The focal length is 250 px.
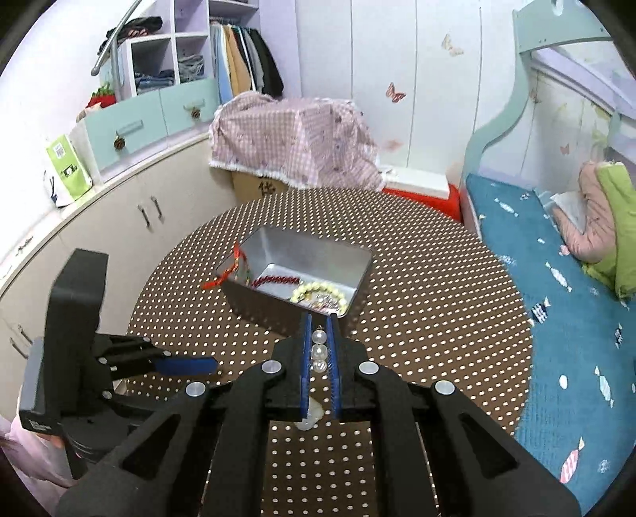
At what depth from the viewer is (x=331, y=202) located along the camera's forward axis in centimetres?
47.6

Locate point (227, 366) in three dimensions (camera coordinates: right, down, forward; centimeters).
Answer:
(-9.4, 11.2, 22.5)

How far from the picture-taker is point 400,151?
1.431 metres

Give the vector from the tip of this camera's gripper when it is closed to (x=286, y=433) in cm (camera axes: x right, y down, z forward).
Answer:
(-2.9, 11.6, 4.5)

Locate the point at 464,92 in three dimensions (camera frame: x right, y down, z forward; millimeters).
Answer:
(867, -981, 1004)

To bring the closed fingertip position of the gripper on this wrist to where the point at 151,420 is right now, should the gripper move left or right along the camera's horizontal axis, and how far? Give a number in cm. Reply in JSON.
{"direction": "left", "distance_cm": 4.6}

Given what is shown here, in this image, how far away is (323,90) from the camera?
4.391 feet

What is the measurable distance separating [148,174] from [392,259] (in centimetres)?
93.9

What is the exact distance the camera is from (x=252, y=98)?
3.657 ft

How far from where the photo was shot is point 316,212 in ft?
1.466

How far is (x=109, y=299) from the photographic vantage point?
682mm

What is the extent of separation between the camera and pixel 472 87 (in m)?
0.958

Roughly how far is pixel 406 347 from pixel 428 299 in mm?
77

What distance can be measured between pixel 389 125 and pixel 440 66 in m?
0.537

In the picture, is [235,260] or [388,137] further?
[388,137]

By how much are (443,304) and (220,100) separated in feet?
4.419

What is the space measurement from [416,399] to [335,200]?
0.447 meters

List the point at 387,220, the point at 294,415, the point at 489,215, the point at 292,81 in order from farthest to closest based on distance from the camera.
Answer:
the point at 292,81 > the point at 489,215 > the point at 387,220 > the point at 294,415

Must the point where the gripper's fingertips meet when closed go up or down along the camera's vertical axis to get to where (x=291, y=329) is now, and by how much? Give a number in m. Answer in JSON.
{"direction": "down", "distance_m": 0.033}

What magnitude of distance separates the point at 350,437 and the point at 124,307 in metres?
1.006

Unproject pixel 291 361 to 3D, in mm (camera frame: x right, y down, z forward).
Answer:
(-9, 37, 82)

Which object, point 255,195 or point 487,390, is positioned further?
point 255,195

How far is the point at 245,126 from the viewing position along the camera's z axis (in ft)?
3.138

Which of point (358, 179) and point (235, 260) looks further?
point (358, 179)

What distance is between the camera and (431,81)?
105.3cm

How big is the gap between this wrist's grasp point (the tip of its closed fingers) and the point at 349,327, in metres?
0.108

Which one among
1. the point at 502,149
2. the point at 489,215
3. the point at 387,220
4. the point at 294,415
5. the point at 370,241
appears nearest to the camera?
the point at 294,415
